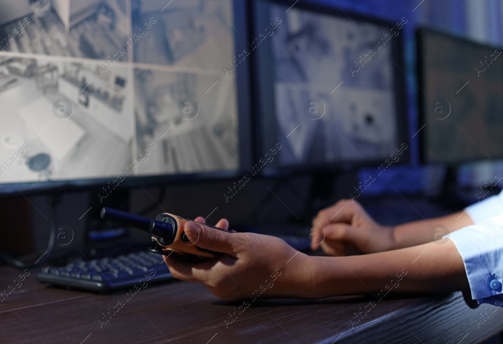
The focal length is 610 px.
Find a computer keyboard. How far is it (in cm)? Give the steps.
Location: (108, 272)
Edges: (37, 278), (166, 267)
Apparent size = sqrt((166 - 37)^2 + (278 - 267)^2) = 129 px
Physical size: about 16.4 cm
Distance from the camera = focal length * physical size / apparent size = 610 * 16.4 / 129 = 77.6 cm
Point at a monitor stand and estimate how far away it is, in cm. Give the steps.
Location: (105, 229)
Edges: (103, 256), (113, 190)
Apparent size = sqrt((113 - 103)^2 + (256 - 190)^2) = 67 px
Physical size: about 11.3 cm
Distance from the camera = focal length * physical size / apparent size = 610 * 11.3 / 67 = 102.9 cm
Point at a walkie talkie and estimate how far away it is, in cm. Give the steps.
Location: (164, 234)
Edges: (102, 208), (218, 256)
Apparent size = sqrt((218 - 102)^2 + (256 - 208)^2) = 126 px
Physical size: about 13.4 cm
Distance from the camera = focal length * physical size / apparent size = 610 * 13.4 / 126 = 64.9 cm
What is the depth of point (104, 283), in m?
0.735
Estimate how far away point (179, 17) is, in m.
1.069
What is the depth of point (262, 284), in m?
0.670
